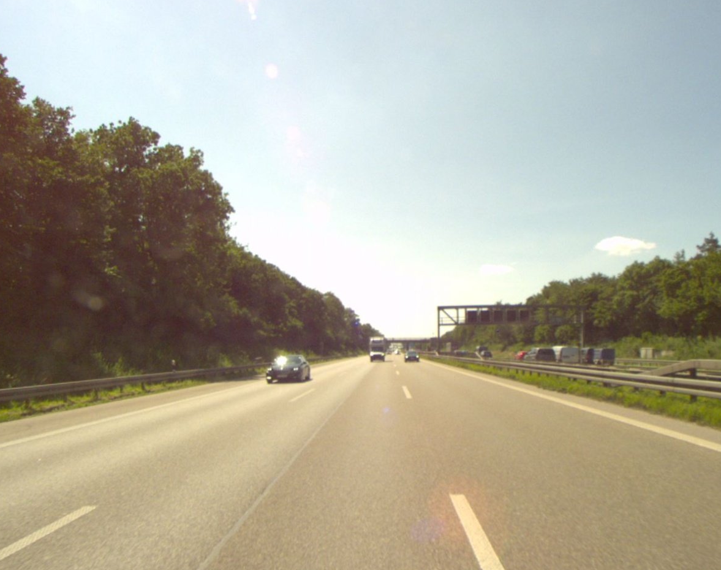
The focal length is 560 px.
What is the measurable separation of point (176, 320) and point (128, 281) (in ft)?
38.3

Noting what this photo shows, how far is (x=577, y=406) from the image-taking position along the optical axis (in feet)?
45.5

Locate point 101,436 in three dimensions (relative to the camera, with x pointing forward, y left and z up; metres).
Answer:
(11.62, 5.50, -3.26)

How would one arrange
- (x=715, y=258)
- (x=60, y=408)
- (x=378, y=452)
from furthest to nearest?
(x=715, y=258)
(x=60, y=408)
(x=378, y=452)

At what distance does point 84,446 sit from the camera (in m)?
10.4

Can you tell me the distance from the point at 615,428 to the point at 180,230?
4223cm

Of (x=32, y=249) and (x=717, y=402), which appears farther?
(x=32, y=249)

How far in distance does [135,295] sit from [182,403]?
19.5m

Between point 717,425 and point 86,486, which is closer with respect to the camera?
point 86,486

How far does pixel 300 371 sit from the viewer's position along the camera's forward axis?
28576 mm

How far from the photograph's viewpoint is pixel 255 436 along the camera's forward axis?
1083 centimetres

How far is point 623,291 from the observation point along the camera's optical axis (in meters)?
74.1

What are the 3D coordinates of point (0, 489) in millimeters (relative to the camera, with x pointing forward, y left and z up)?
(7081, 4705, -2690)

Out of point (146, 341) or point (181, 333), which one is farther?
point (181, 333)

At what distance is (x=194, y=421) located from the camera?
45.1 feet

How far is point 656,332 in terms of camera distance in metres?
68.3

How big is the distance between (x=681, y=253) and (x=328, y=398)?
72753mm

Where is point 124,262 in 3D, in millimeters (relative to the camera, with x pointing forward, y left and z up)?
(39782, 16507, 1346)

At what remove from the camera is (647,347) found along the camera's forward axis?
60.0 m

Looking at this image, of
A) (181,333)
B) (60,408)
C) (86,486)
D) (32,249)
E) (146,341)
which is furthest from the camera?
(181,333)

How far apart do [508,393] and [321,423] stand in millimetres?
8452

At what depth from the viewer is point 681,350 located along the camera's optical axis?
53.9 m

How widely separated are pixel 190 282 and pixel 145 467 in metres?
45.4
